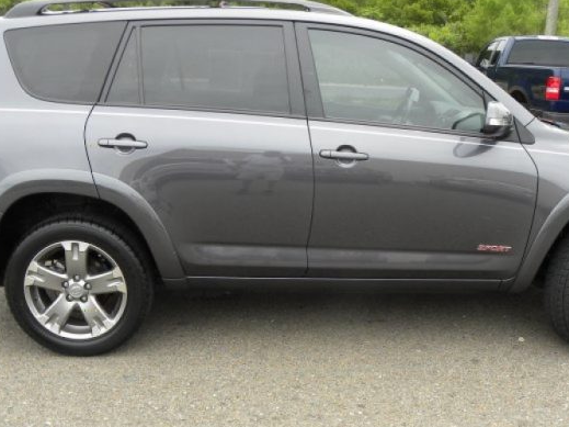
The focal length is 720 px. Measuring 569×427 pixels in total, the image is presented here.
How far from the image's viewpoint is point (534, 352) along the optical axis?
156 inches

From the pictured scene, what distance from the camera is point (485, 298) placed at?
4.85m

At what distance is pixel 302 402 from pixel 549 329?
177 centimetres

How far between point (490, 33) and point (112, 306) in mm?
21818

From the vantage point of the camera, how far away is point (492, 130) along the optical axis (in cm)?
373

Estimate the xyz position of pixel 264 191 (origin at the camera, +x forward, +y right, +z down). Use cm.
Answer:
(369, -10, -11)

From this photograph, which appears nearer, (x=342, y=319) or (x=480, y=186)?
(x=480, y=186)

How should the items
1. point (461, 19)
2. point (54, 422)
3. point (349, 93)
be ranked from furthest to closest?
point (461, 19)
point (349, 93)
point (54, 422)

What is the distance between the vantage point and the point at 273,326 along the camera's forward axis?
14.2 feet

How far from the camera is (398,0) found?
26957 mm

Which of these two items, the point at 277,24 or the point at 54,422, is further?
the point at 277,24

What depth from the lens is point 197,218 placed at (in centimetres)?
372

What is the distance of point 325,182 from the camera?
145 inches

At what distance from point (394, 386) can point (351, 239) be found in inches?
31.2

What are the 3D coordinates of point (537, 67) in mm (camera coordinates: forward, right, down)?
(11635, 4099, -2353)

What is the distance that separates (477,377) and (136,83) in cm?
234

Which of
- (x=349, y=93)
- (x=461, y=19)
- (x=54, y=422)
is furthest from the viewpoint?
(x=461, y=19)

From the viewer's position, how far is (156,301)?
475cm

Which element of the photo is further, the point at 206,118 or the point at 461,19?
the point at 461,19

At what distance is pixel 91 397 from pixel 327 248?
4.61 ft

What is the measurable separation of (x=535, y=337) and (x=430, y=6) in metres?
24.4

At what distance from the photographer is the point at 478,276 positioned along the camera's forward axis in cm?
390

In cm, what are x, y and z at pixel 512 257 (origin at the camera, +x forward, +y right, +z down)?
(385, 124, 24)
